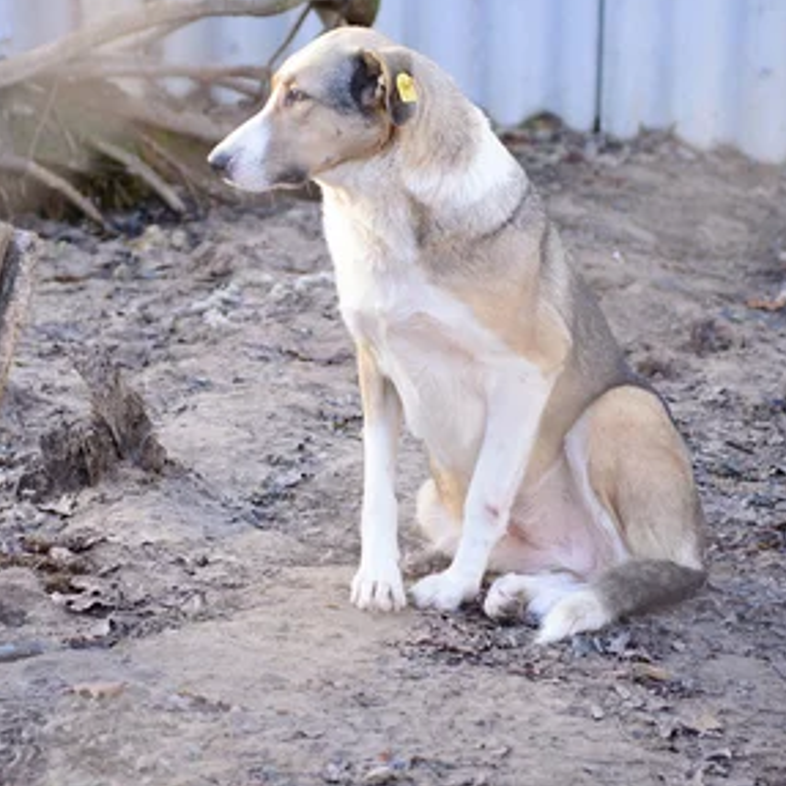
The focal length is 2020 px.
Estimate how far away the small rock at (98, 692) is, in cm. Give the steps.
Opposite edges: (71, 690), (125, 690)
Physical span: about 11.4 cm
Apparent span = 125 - 71 = 54 px
Depth = focal length * physical span / apparent span = 2020 * 11.4 / 54 = 426.4 cm
